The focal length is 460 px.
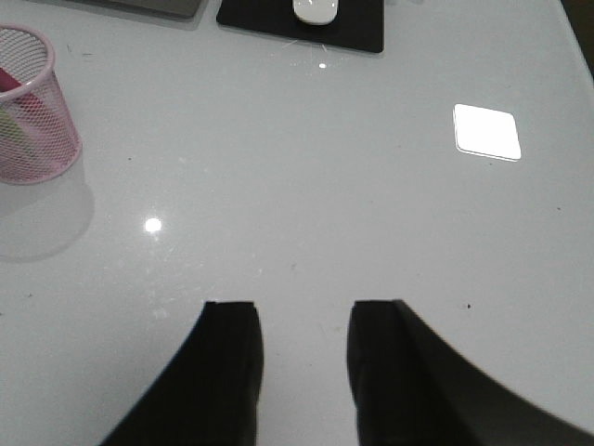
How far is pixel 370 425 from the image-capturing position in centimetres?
8.5

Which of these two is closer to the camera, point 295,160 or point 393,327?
point 393,327

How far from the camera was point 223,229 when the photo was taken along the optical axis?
39.6cm

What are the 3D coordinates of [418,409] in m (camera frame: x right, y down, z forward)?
(0.021, 0.033, 0.078)

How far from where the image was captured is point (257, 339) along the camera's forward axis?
10.6cm

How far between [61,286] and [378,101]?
0.366m

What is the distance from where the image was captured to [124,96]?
470 millimetres

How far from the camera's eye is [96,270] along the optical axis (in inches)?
14.19

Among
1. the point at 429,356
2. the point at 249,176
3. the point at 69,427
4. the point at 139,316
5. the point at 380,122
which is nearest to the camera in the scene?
the point at 429,356

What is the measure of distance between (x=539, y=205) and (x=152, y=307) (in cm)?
37.6

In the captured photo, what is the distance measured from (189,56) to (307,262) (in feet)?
0.938

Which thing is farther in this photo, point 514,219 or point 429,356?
point 514,219

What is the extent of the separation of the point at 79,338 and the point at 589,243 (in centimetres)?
45.3

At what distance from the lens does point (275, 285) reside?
37.2cm

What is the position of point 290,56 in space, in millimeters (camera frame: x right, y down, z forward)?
(-5, -184, 542)

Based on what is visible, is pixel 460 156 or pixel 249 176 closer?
pixel 249 176

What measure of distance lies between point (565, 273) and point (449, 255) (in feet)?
0.351

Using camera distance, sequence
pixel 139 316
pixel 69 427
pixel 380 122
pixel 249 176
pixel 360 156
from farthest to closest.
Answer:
pixel 380 122 → pixel 360 156 → pixel 249 176 → pixel 139 316 → pixel 69 427

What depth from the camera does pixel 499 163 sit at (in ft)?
1.592

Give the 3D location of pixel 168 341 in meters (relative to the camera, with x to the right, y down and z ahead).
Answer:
(-0.092, 0.095, 0.337)

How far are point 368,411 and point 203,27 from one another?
0.545 metres

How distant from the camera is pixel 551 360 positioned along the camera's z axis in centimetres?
36.7

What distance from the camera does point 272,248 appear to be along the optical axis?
1.284ft
